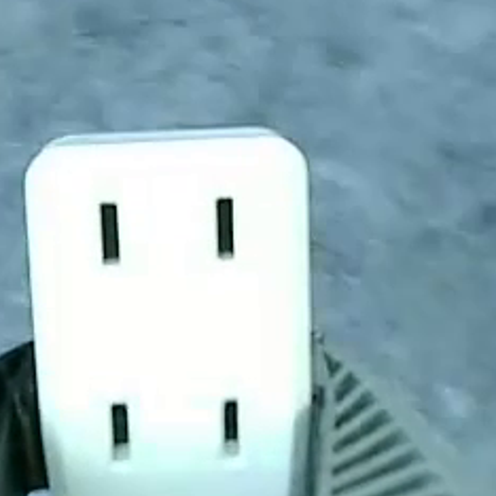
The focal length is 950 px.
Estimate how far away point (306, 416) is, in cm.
11.3
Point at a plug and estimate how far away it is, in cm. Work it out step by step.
Position in the image: (168, 238)
Edges: (38, 377), (309, 364)
Span in the image = sqrt((309 - 38)^2 + (377 - 364)^2) = 271 px
True span: about 3.2 cm
Depth = focal length * true span / span in the image = 950 * 3.2 / 271 = 11.2 cm
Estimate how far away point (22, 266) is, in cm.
17.5
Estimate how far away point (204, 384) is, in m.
0.112
